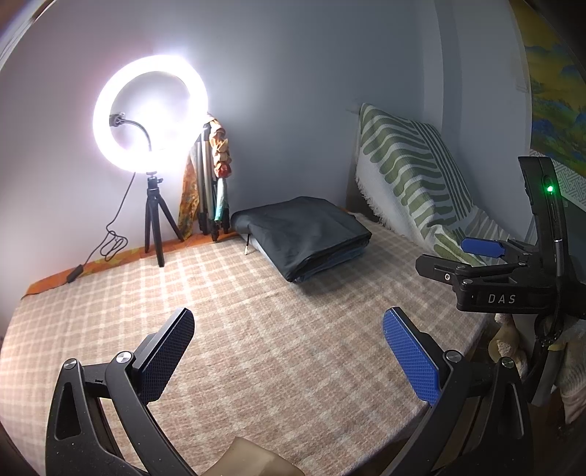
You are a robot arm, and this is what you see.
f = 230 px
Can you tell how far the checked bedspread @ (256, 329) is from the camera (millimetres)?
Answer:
Around 337 millimetres.
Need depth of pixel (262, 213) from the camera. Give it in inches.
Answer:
Around 22.5 inches.
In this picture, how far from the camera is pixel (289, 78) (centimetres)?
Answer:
Around 54.9 centimetres.
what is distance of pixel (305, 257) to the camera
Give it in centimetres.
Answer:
Around 40.1 centimetres.
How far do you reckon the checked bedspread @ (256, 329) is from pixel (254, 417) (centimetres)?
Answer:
Around 14.8 centimetres.
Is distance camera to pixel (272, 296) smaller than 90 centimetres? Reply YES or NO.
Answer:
YES.
